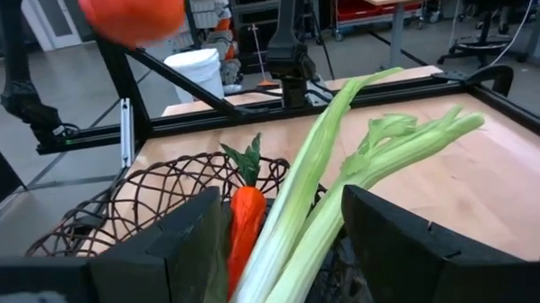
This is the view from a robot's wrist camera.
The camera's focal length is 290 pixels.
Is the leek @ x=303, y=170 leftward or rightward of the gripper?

Right

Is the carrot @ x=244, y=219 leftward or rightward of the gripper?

Left

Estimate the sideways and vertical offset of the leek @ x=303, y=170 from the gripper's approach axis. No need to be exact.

0.04 meters to the right, 0.06 meters down

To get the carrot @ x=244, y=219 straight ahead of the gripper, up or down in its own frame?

Down

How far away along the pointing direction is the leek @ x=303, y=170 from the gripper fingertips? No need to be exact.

0.14 meters

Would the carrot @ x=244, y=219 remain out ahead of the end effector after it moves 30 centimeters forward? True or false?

False

